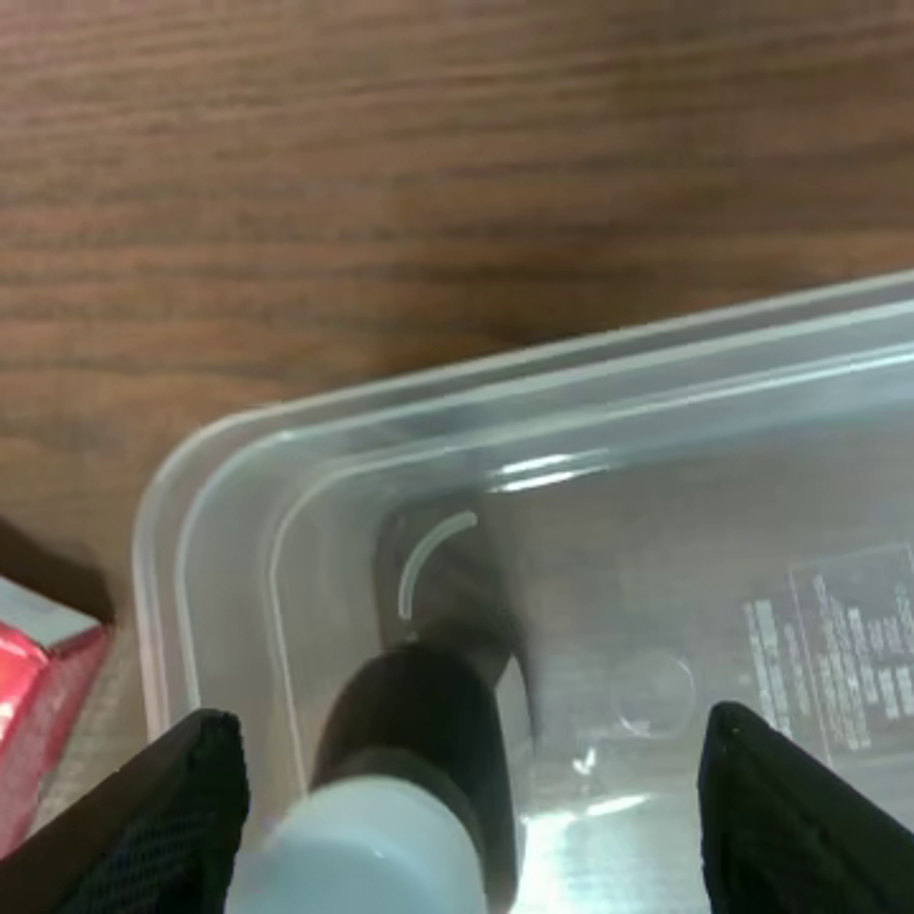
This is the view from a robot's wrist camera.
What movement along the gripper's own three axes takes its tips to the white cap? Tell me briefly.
0.8 cm to the left, 0.9 cm down and 0.7 cm back, relative to the hand.
